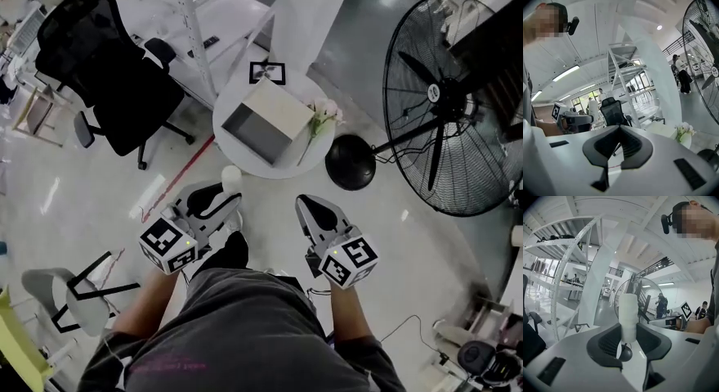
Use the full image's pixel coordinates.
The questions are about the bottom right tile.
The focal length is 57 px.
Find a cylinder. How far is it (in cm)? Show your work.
Pixel: (629, 310)
Edges: (618, 318), (638, 318)
Span in the image = 638 - 618 = 20 px
Actual span: about 3.8 cm
Distance = focal length * actual span / span in the image = 57 * 3.8 / 20 = 10.8 cm
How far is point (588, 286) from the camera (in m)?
0.733
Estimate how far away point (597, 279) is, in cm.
76.6
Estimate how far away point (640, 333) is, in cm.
9.1
